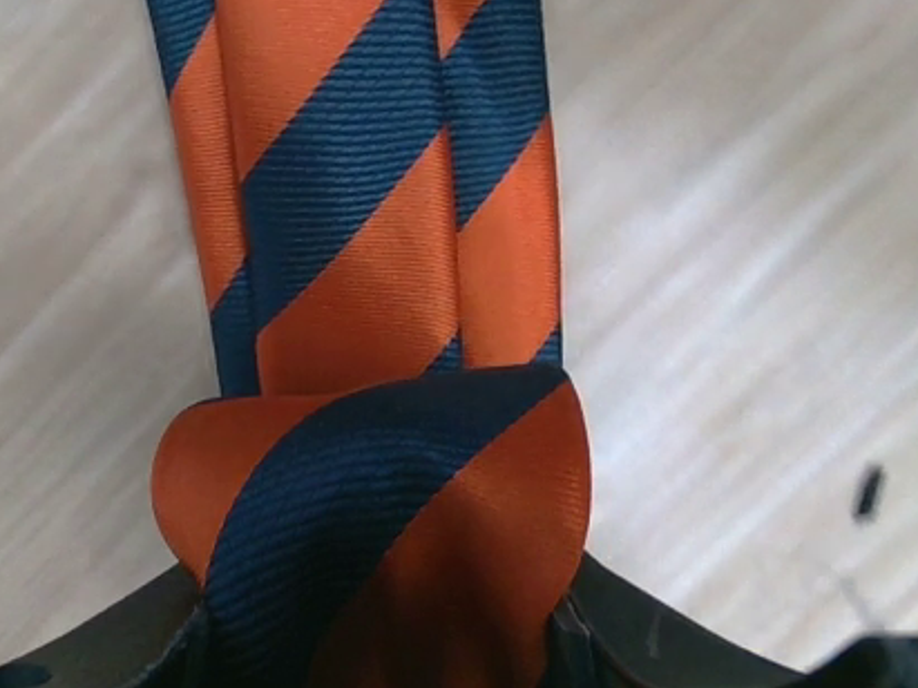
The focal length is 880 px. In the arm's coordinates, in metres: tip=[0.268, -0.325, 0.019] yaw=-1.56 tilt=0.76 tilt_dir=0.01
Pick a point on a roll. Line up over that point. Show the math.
Roll: pixel (378, 586)
Where the gripper would land: (393, 509)
Gap right in the picture: about -0.002 m
Gap up in the picture: about 0.004 m
Picture right, in the arm's axes = (cos(yaw), sin(yaw)) = (cos(-1.56), sin(-1.56)) = (0.011, -1.000)
Picture up, in the arm's axes = (-sin(yaw), cos(yaw)) = (1.000, 0.011)
Move = gap right * picture right + gap up * picture up = -0.002 * (0.011, -1.000) + 0.004 * (1.000, 0.011) = (0.004, 0.002) m
New position = tip + move = (0.268, -0.325) + (0.004, 0.002) = (0.272, -0.323) m
Length of the move = sqrt(0.004^2 + 0.002^2) = 0.004 m
Lined up to begin with (within 0.02 m)? 0.004 < 0.02, so yes
